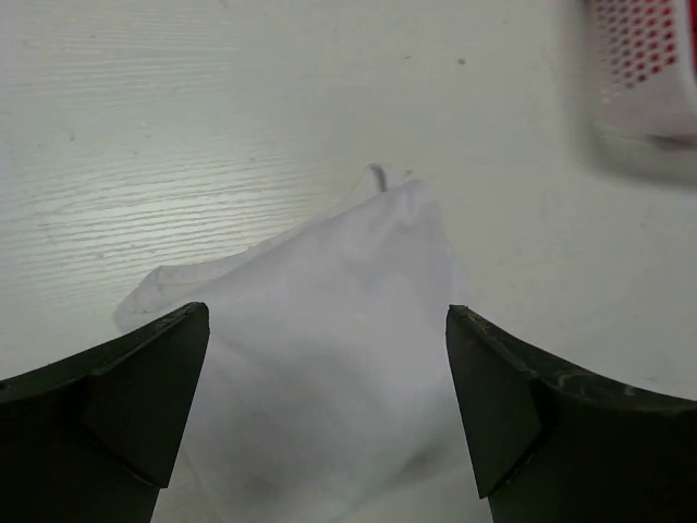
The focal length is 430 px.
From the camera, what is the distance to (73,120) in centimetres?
25.5

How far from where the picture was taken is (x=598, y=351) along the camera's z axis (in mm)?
408

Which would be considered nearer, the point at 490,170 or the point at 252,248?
the point at 252,248

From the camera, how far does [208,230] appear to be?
28.0 centimetres

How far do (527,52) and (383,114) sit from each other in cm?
17.9

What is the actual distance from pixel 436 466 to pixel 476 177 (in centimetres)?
24.0

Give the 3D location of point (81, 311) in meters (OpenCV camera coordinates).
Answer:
(-0.152, 0.027, 0.249)

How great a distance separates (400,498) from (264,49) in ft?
1.126

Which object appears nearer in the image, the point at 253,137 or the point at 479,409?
the point at 479,409

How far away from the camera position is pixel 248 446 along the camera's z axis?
279 millimetres

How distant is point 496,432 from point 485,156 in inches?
12.50

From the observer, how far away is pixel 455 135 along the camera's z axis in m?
0.363

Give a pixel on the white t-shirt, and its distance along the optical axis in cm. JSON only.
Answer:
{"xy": [327, 371], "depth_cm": 30.3}

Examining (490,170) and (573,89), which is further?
(573,89)

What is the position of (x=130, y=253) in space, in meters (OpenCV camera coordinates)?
(-0.129, -0.008, 0.261)

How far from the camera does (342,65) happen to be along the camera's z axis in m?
0.327

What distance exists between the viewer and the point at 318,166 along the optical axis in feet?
1.027

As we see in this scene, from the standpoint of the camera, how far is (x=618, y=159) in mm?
441
